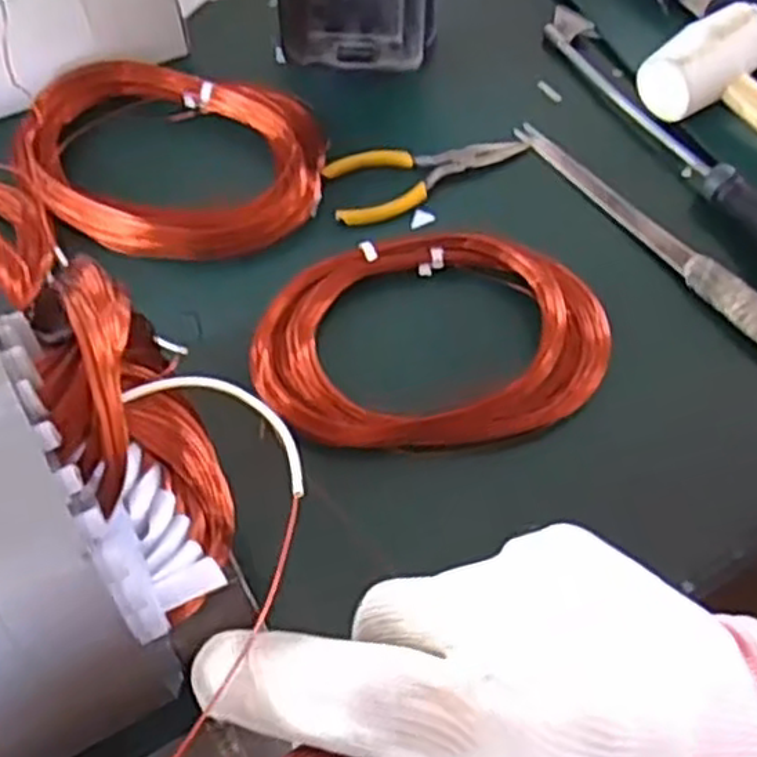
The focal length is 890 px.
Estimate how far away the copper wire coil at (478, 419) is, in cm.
45.1
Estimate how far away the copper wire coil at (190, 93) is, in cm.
48.8
